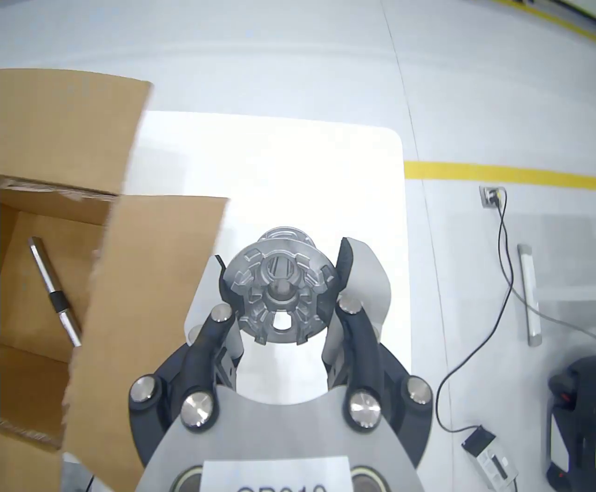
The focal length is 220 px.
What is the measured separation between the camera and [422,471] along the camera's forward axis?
80.5 centimetres

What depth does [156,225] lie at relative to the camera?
0.612 ft

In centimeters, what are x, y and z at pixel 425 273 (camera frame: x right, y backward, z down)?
(60.2, -98.8, 13.6)

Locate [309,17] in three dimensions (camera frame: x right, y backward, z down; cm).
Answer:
(11.4, -126.3, -136.9)

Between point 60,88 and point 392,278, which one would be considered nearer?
point 60,88

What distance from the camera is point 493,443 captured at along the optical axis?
0.774 metres

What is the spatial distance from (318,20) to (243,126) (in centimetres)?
144.7

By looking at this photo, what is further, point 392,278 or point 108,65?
point 108,65

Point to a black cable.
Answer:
[501,262]

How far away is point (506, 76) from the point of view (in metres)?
1.318

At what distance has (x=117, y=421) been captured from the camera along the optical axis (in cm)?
16.0

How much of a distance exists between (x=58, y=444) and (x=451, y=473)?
4.230ft

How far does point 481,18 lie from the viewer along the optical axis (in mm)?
1403

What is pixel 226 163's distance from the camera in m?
0.390

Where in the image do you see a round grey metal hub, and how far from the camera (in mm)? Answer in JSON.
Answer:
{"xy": [279, 297], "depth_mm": 107}

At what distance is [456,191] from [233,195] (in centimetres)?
120.1

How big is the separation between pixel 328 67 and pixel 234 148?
46.65 inches

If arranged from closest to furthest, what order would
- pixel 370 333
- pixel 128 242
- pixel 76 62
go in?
pixel 370 333, pixel 128 242, pixel 76 62

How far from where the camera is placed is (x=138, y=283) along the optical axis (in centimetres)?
17.9
